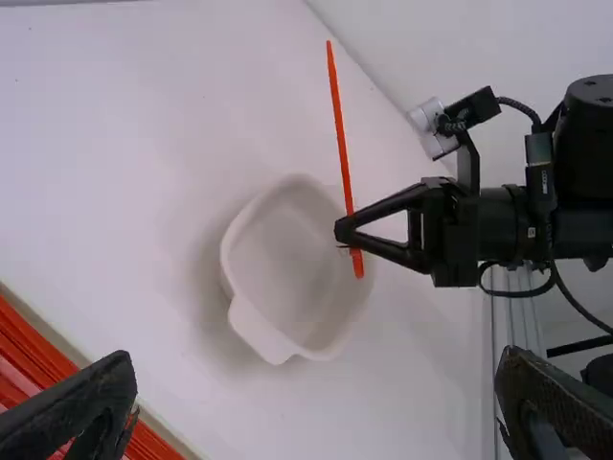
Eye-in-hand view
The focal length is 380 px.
How far should you strafe to line up with the bowl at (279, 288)? (in m)
Left 0.035 m
how far do I still have to push forward to be even with the bowl
(in m)
Approximately 0.229 m
